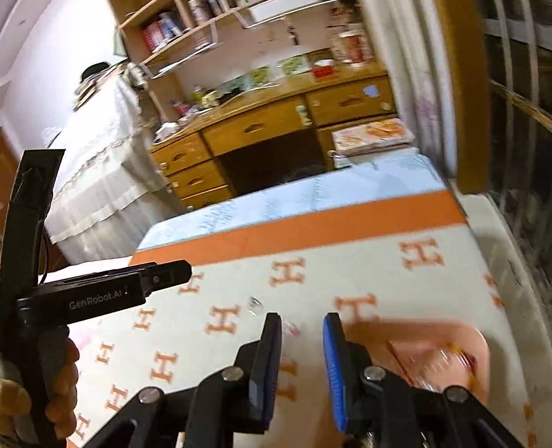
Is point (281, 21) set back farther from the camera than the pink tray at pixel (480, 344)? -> Yes.
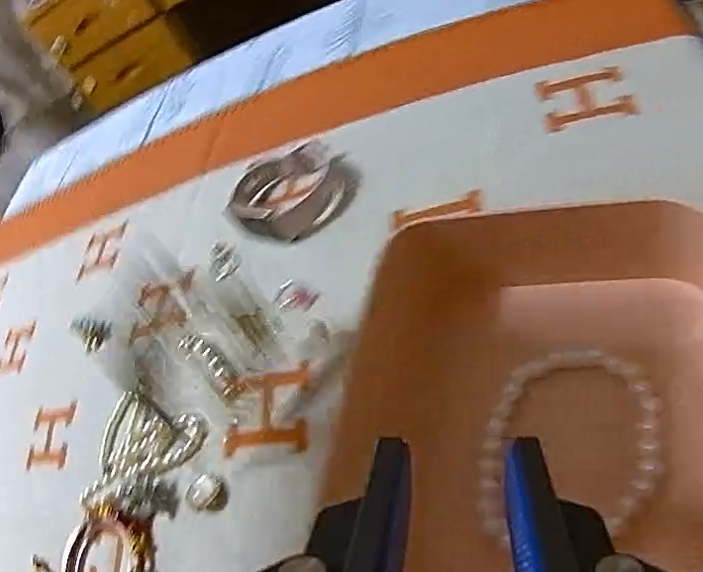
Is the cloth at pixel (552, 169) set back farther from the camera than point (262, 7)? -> No.
